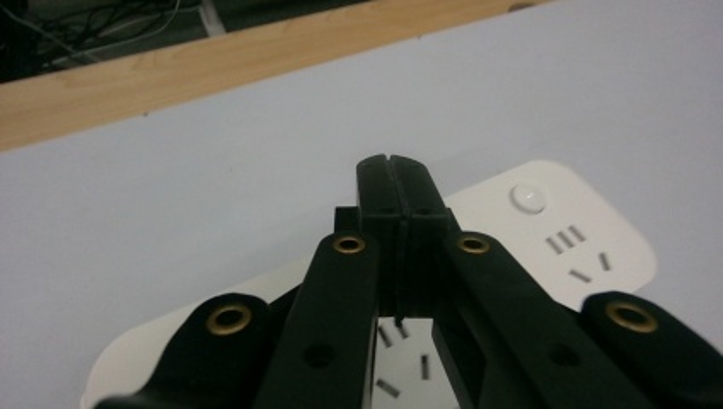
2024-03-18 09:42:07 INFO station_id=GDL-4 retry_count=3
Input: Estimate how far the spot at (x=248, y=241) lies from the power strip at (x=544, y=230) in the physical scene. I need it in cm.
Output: Approximately 13.1cm
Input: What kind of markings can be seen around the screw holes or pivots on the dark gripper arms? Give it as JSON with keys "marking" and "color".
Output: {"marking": "rings", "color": "gold or brass"}
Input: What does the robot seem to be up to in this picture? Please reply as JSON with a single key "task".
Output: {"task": "positioning a closed gripper over a white power strip, perhaps to press its button or handle it"}
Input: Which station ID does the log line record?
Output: The log line records the station ID GDL-4.
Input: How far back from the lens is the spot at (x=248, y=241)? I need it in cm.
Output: Approximately 17.6cm
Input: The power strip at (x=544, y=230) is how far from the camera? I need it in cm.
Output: Approximately 15.1cm
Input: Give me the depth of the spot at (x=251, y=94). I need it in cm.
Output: Approximately 24.0cm
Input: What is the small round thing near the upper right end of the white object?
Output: It looks like a round white push button, probably a switch.
